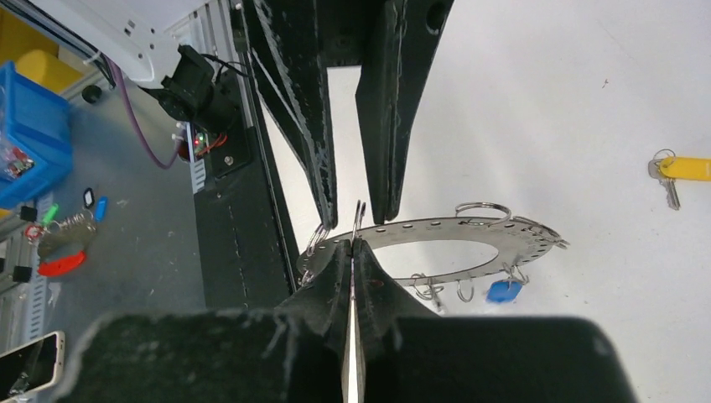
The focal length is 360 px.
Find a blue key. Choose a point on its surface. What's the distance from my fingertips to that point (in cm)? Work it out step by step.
Where the fingertips would meet: at (353, 248), depth ~ 14.9 cm
Blue key: at (503, 291), depth ~ 37.0 cm
Ahead = object depth - fingertip depth = 37.0 - 14.9 = 22.1 cm
Right of the fingertips ~ 15.2 cm
Down from the fingertips ~ 7.1 cm
Straight-line distance = sqrt(ahead**2 + right**2 + down**2) = sqrt(22.1**2 + 15.2**2 + 7.1**2) = 27.7 cm
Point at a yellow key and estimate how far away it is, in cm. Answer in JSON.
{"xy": [686, 170], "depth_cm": 34.3}
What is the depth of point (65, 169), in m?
0.702
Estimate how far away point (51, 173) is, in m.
0.689
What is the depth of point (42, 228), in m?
0.684
